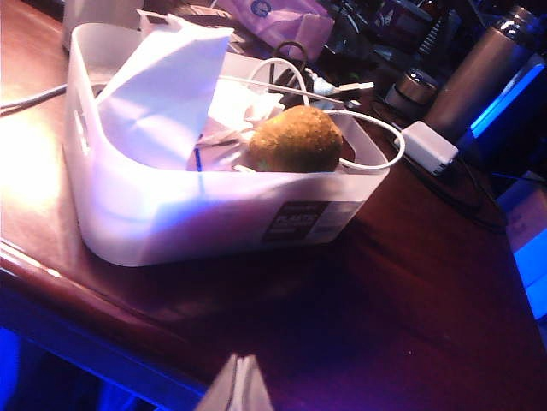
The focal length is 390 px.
How far is the fingertip position from the translucent box at (x=172, y=215), in millimetres?

145

Give me the range from the camera to the fuzzy brown kiwi at (x=295, y=141). (Unit: millimetres)

261

What side-to-side motion aligns the claw with the fuzzy brown kiwi at (x=295, y=141), in millimetres? Use signs: + is left.

-17

